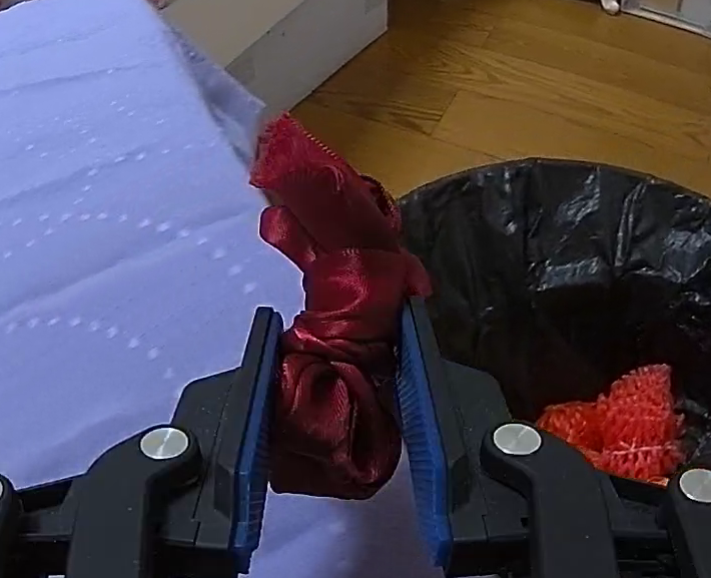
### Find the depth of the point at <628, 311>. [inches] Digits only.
12.5

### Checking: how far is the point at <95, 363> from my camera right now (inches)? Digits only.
6.6

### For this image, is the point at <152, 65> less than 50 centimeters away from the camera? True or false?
True.

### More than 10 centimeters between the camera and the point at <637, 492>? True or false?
False.

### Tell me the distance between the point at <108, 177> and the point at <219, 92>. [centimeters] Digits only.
18.5

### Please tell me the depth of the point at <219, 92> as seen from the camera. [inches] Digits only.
14.8

